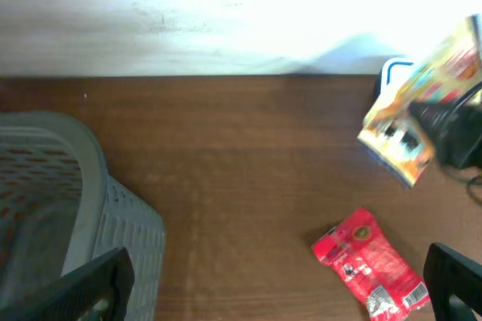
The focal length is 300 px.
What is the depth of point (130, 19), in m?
0.464
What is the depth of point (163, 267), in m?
0.480
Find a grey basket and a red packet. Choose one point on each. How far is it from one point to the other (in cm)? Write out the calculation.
Grey basket: pixel (64, 215), depth ≈ 48.6 cm
Red packet: pixel (354, 250), depth ≈ 45.5 cm
Difference across the image ≈ 47.1 cm
Depth difference = 48.6 − 45.5 = 3.1 cm
Distance = √(difference across the image² + depth difference²) = √(47.1² + 3.1²) = 47.2 cm
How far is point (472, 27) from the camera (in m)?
0.341
